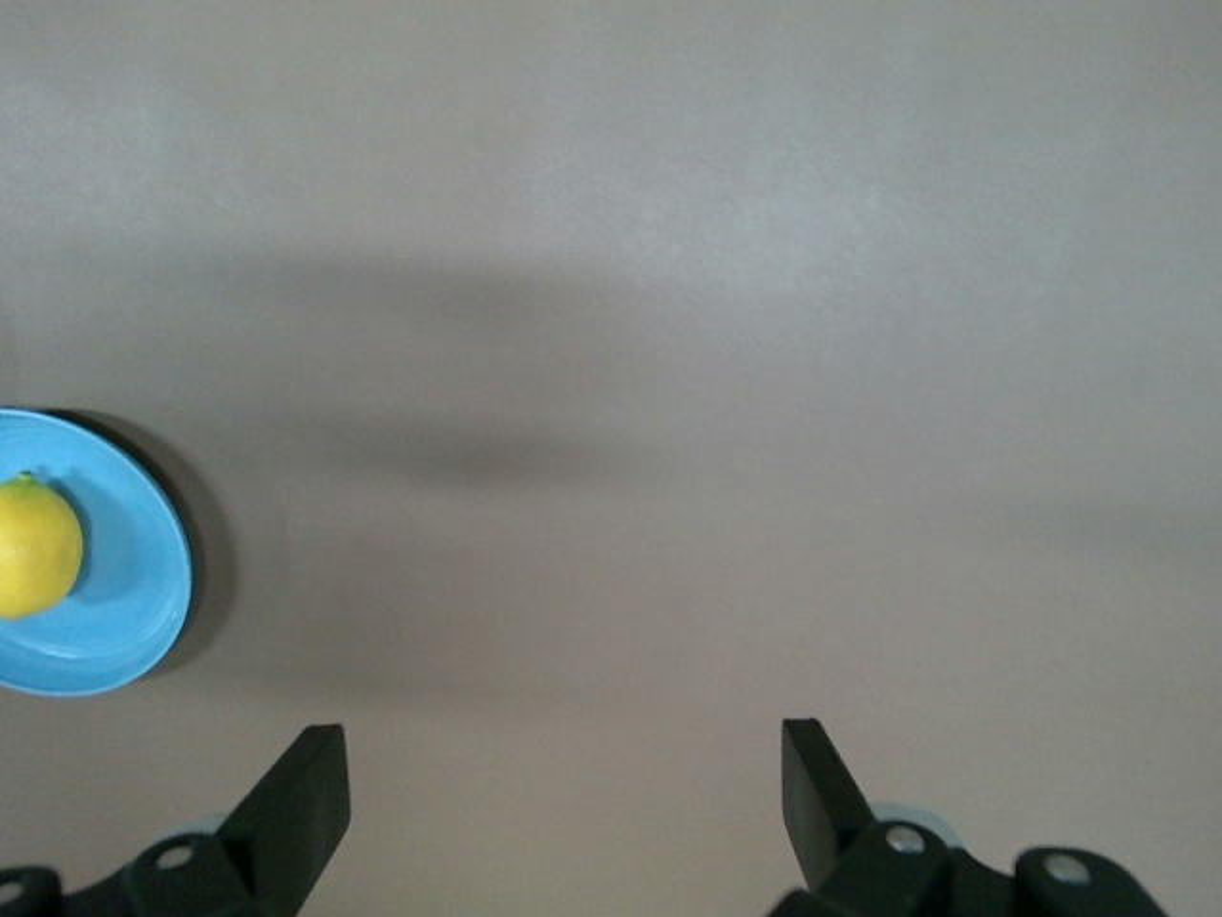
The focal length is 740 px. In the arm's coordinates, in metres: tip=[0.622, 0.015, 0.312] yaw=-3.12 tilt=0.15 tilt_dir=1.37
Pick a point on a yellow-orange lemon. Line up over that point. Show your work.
Yellow-orange lemon: pixel (35, 547)
Going straight down, the gripper lands at: (609, 426)
Error right in the picture ~ -0.343 m
Error up in the picture ~ -0.059 m
Picture right, in the arm's axes = (cos(yaw), sin(yaw)) = (cos(-3.12), sin(-3.12)) = (-1.000, -0.022)
Picture up, in the arm's axes = (-sin(yaw), cos(yaw)) = (0.022, -1.000)
Move = error right * picture right + error up * picture up = -0.343 * (-1.000, -0.022) + (-0.059) * (0.022, -1.000) = (0.342, 0.067) m
New position = tip + move = (0.622, 0.015) + (0.342, 0.067) = (0.964, 0.082) m
Length of the move = sqrt(0.342**2 + 0.067**2) = 0.349 m
Already lined up (within 0.02 m)? 0.349 >= 0.02, so no
